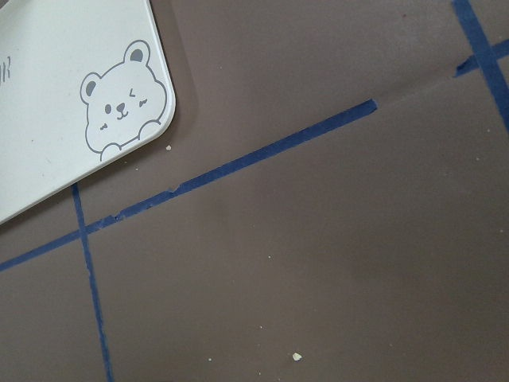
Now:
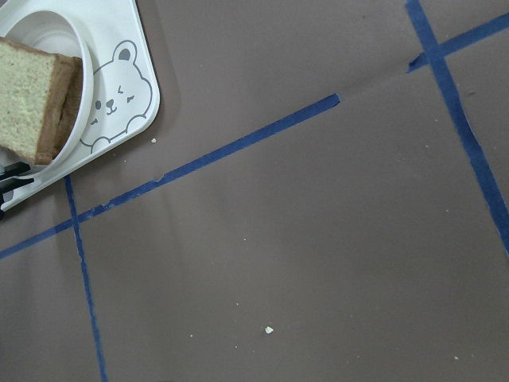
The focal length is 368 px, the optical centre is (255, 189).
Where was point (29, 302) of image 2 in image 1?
[34, 317]
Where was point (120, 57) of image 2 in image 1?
[132, 58]
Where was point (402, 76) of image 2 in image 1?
[449, 81]
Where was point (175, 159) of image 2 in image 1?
[192, 168]
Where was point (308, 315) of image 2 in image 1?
[341, 342]
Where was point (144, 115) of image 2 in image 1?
[158, 121]
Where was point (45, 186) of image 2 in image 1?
[51, 195]
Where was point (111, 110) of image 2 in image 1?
[122, 114]
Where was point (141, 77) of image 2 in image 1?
[155, 80]
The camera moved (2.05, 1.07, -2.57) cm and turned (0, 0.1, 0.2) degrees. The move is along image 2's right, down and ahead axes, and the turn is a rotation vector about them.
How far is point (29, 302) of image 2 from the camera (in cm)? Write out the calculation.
In image 1: (34, 317)
Lens distortion: small
Corrected for the turn = (34, 317) rotated by (0, -0.1, -0.2) degrees = (34, 318)
Disparity in y = 318 - 302 = 16 px
Pixels from centre = 318 - 189 = 129 px
Depth = (focal length * move down - pixels from centre * move ahead) / disparity = (368 * 1.07 - 129 * (-2.57)) / 16 = (393.76 - (-331.53)) / 16 = 725.29 / 16 = 45.3 cm
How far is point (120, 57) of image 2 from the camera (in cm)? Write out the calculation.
In image 1: (132, 58)
Lens distortion: small
Corrected for the turn = (132, 58) rotated by (0, -0.1, -0.2) degrees = (131, 58)
Disparity in x = 131 - 120 = 11 px
Pixels from centre = 131 - 255 = -124 px
Depth = (focal length * move right - pixels from centre * move ahead) / disparity = (368 * 2.05 - (-124) * (-2.57)) / 11 = (754.4 - 318.68) / 11 = 435.72 / 11 = 39.6 cm
